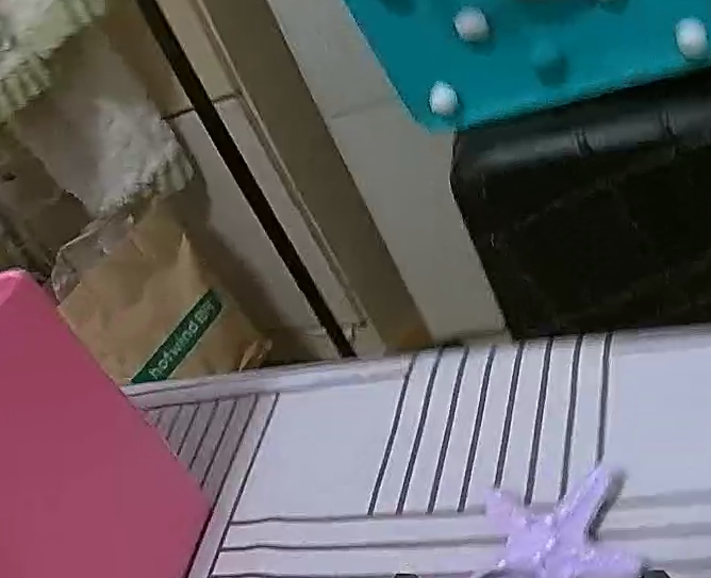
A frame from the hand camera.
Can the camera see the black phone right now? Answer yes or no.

No

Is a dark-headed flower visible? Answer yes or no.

No

Find the purple star charm. Give the pixel, then the depth in mm.

(563, 540), 198 millimeters

